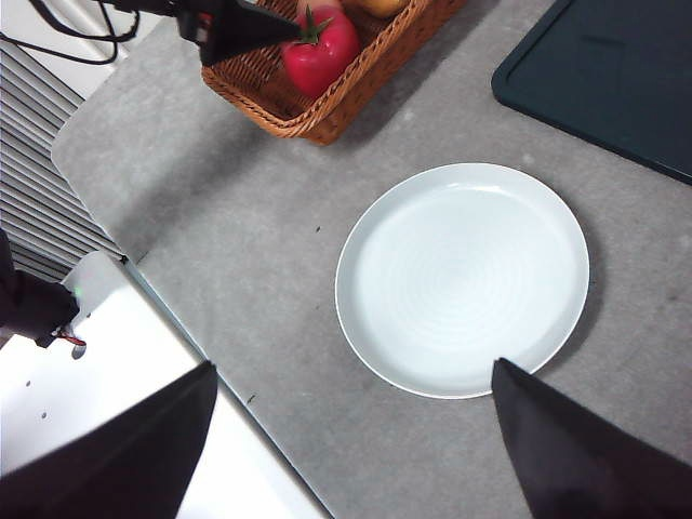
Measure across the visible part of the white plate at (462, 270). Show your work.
True span ≈ 18.3 cm
Opposite edges: (344, 334), (578, 225)
Span in pixels = √((578 - 344)² + (334 - 225)²) = 258 px
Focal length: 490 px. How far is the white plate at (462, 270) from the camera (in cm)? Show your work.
Distance = focal length × true span / span in pixels = 490 × 18.3 / 258 = 34.8 cm
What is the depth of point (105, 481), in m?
0.077
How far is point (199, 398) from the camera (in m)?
0.109
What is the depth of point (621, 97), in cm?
37.5
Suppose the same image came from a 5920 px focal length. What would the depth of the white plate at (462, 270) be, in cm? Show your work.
Distance = focal length × true span / span in pixels = 5920 × 18.3 / 258 = 419.9 cm
